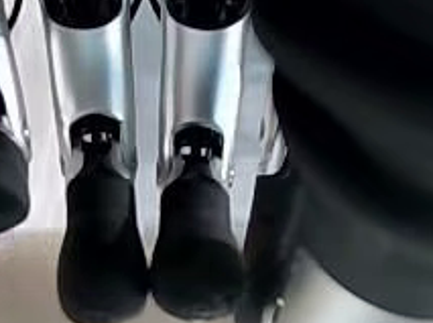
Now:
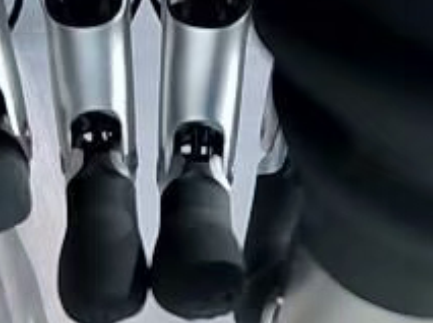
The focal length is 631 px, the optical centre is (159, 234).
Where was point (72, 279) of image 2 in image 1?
on the gripper
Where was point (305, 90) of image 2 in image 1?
on the gripper
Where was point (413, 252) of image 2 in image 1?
on the gripper
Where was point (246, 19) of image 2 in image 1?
on the gripper
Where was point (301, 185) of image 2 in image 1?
on the gripper
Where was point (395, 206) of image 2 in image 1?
on the gripper
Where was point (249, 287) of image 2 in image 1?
on the gripper
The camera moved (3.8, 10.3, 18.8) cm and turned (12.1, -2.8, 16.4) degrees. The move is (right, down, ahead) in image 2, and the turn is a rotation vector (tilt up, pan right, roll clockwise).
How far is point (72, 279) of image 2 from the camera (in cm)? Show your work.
Match in image 1: it moves with the camera, so can't triangulate
Estimated depth ≈ 13.4 cm
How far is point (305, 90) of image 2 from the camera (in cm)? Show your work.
Match in image 1: it moves with the camera, so can't triangulate
Estimated depth ≈ 7.5 cm
